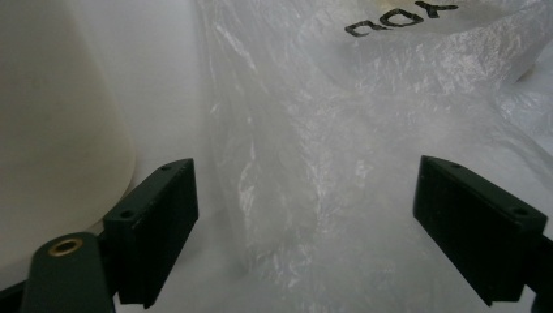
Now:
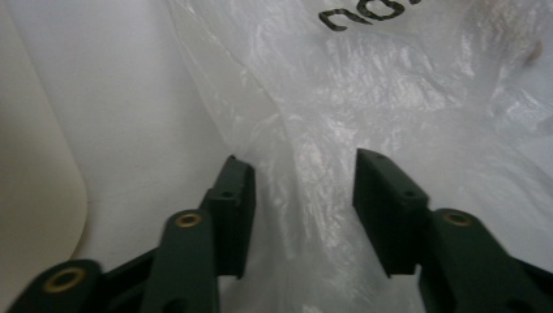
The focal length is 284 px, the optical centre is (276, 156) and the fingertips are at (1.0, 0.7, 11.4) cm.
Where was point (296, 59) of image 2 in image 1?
[323, 61]
